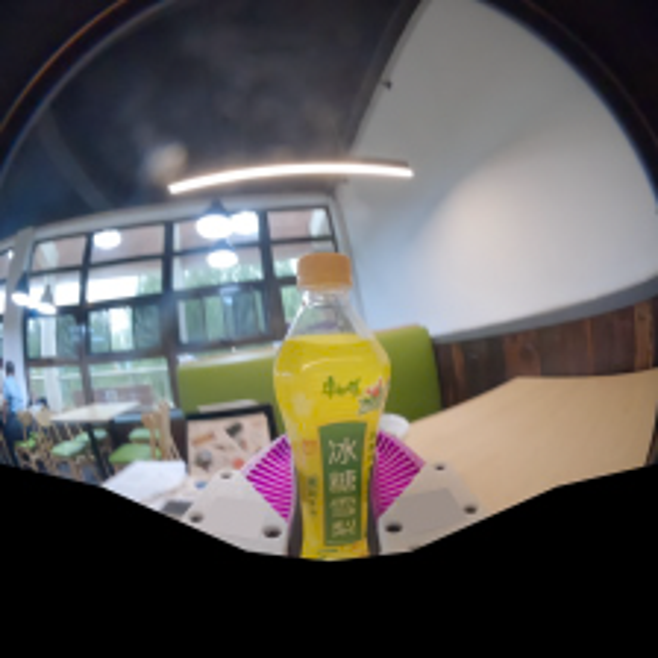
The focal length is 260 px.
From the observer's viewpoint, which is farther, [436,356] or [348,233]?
[348,233]

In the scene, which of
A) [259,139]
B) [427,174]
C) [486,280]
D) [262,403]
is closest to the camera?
[262,403]

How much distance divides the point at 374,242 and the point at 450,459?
235.6cm

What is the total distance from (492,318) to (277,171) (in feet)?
4.462

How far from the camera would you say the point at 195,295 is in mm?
2796

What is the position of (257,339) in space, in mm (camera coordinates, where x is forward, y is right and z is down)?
(3006, -886, 141)

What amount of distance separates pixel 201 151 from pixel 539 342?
321.2 centimetres

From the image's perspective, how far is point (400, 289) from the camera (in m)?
2.173

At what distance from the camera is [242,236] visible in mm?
3050

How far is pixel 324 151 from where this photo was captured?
98.29 inches

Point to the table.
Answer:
[544,427]

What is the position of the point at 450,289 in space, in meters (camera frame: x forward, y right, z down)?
(1.533, 0.784, -0.249)

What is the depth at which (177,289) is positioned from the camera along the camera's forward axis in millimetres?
2699

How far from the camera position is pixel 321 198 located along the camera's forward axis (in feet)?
10.896

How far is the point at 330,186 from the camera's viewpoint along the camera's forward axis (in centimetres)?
316.0

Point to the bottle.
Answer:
[336, 406]

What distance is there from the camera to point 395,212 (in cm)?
197.6

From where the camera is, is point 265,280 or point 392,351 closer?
point 392,351

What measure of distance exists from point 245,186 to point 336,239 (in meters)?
1.429
